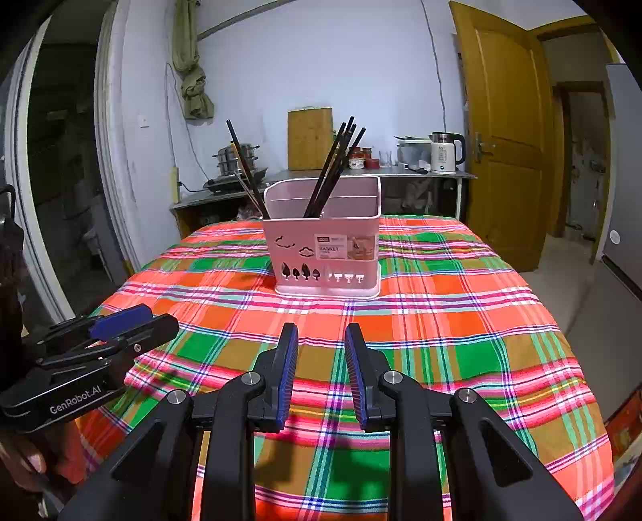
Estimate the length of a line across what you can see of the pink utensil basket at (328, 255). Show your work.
Actual span: about 13.7 cm
Opposite edges: (265, 237), (378, 237)
Apparent span = 378 - 265 = 113 px
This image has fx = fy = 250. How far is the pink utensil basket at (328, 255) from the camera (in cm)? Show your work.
Distance from the camera = focal length * actual span / apparent span = 250 * 13.7 / 113 = 30.3 cm
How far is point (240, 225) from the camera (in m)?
0.65
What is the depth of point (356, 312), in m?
0.29
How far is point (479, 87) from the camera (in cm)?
92.1
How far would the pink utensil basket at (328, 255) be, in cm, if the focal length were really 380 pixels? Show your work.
Distance from the camera = focal length * actual span / apparent span = 380 * 13.7 / 113 = 46.1 cm
